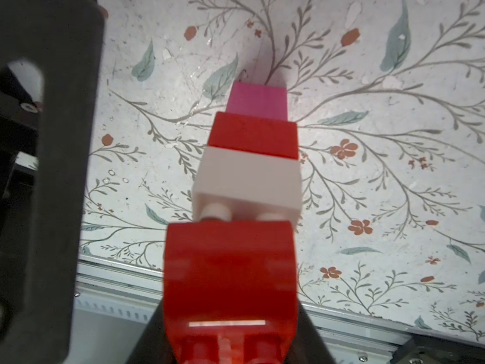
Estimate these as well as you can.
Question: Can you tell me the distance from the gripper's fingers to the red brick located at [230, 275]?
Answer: 3.4 cm

